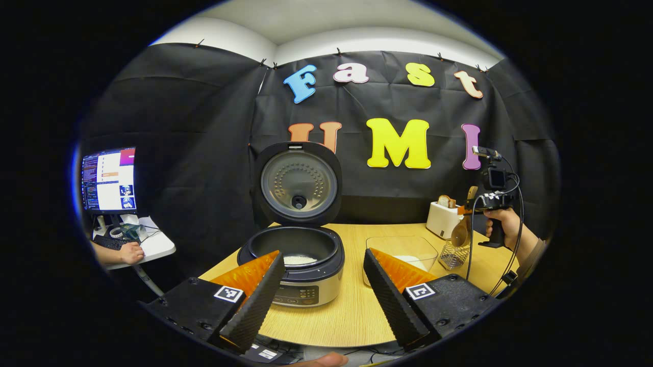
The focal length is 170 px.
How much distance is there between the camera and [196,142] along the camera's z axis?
64.7cm

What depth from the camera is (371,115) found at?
74.4 centimetres

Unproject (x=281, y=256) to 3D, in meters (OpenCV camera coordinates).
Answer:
(-0.041, 0.075, 0.132)

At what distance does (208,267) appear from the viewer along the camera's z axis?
70.1cm

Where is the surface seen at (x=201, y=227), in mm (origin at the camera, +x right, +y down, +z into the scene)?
(-717, 275, 706)

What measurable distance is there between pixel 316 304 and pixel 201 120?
1031 millimetres

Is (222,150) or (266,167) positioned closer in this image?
(266,167)

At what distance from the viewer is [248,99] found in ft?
2.824

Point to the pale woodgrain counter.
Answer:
[352, 310]

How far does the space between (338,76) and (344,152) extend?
564 millimetres

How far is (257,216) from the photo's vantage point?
95.2 cm

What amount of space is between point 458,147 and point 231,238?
1.442 metres

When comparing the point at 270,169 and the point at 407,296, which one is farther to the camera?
the point at 270,169

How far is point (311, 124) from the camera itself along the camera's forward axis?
0.862 m

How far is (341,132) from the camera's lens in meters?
0.811

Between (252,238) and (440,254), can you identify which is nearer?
(252,238)

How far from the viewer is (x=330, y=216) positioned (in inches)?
15.70

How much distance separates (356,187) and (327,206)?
44.3cm
